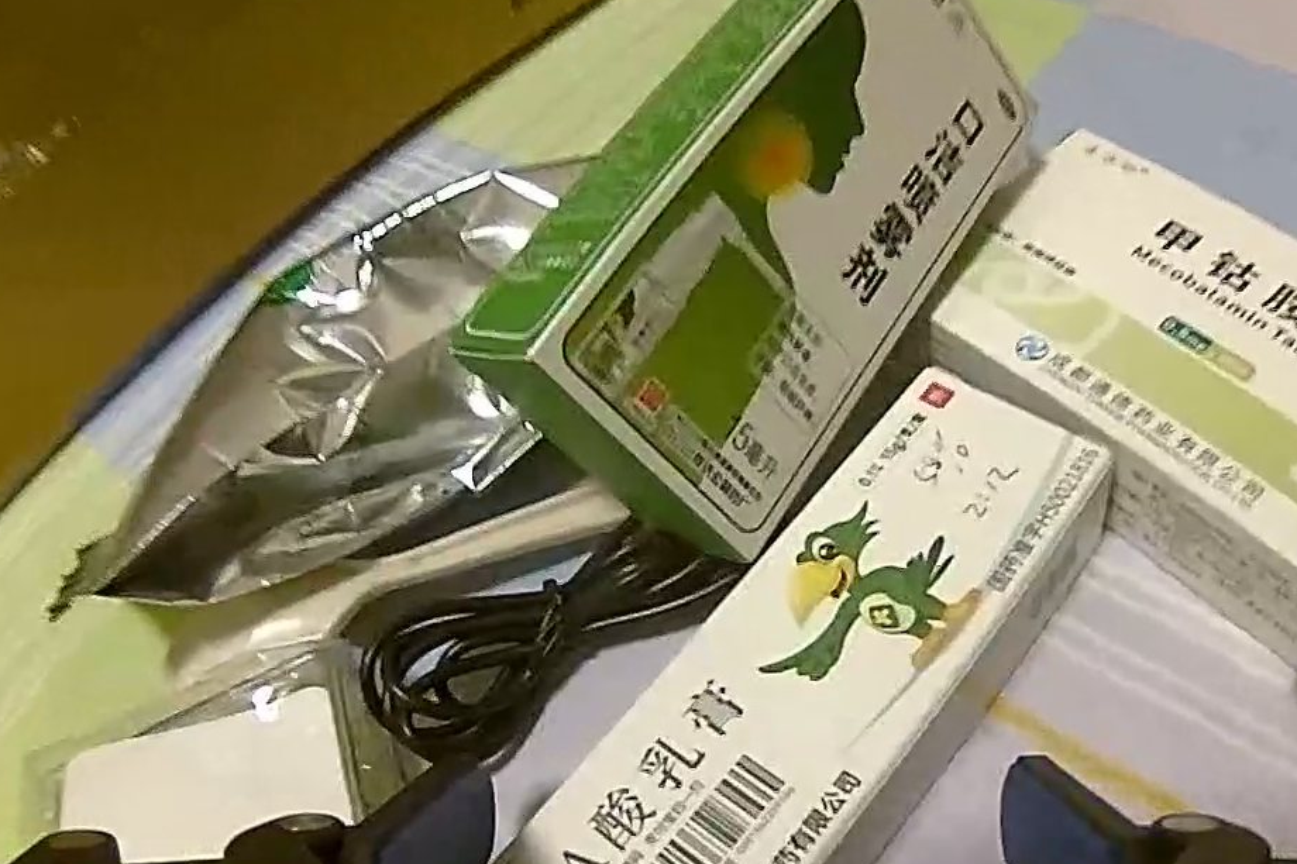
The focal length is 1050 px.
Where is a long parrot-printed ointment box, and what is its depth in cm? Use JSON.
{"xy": [771, 732], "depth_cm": 15.4}
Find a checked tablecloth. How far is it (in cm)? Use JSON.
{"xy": [1265, 41], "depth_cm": 28.2}
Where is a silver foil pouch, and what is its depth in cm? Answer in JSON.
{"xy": [334, 437], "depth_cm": 19.6}
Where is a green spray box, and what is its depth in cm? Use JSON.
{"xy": [757, 227], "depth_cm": 16.6}
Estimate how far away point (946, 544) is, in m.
0.168
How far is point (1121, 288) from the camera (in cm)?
19.5
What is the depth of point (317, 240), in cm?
29.4
